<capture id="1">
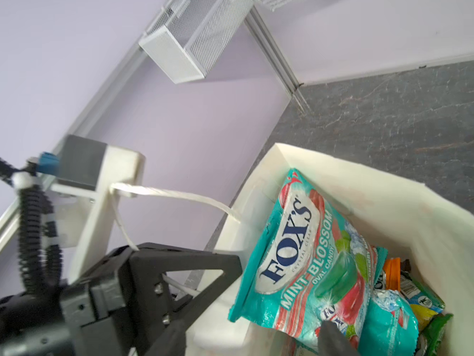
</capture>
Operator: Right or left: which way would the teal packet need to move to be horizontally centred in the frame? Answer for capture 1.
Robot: left
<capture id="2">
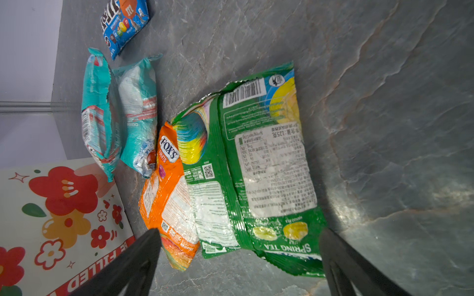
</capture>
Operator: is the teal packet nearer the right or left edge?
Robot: left
